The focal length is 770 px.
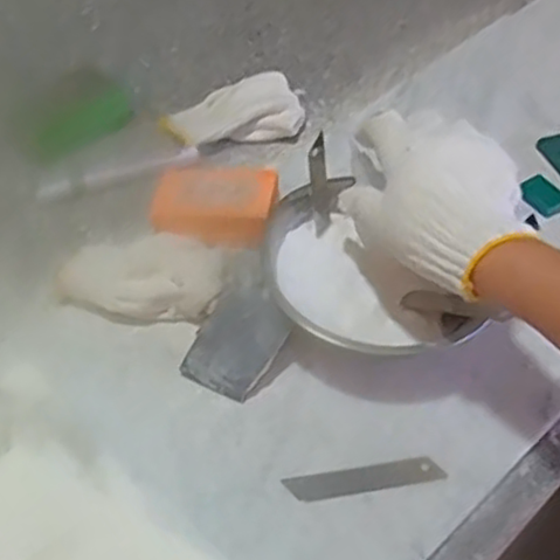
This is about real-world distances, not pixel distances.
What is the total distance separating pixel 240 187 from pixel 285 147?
0.11 m

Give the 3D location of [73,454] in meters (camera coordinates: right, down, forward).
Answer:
(-0.124, 0.104, 0.443)

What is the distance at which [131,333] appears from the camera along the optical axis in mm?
540

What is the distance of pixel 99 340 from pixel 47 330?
0.04m

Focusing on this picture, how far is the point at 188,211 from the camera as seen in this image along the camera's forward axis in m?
0.58

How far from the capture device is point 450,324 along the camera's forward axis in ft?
1.73

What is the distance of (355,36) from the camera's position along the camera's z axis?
32.47 inches

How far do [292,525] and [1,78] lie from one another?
505 mm

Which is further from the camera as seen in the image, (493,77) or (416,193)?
(493,77)

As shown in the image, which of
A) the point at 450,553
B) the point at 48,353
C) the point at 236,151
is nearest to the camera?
the point at 450,553

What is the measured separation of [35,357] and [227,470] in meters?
0.15

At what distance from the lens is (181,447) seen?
0.48 m

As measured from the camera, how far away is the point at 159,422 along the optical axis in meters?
0.49

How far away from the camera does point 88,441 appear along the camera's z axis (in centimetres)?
45.9

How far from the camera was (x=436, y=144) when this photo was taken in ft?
1.67

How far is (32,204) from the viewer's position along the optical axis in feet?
2.05

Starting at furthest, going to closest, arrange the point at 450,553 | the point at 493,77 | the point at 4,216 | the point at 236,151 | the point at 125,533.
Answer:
the point at 493,77
the point at 236,151
the point at 4,216
the point at 450,553
the point at 125,533

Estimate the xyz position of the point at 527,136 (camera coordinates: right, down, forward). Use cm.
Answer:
(21.7, -12.4, 72.1)

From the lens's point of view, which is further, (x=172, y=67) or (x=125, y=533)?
(x=172, y=67)

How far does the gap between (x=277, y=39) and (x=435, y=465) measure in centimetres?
50.5

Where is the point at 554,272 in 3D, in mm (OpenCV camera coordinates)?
(145, -2, 426)

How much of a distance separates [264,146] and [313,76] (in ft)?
0.42

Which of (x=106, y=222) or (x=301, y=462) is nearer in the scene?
(x=301, y=462)
